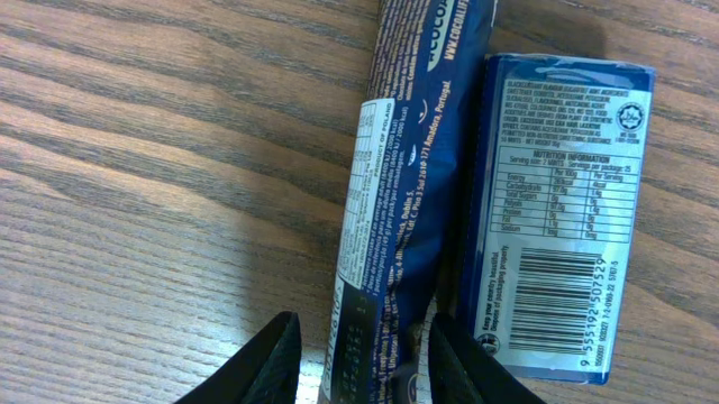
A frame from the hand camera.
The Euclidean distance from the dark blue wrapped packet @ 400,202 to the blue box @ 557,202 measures 1.5 inches.
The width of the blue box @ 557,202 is 1.5 inches.
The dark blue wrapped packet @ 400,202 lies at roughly 3.2 inches from the camera.
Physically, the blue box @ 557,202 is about 3.0 inches in length.
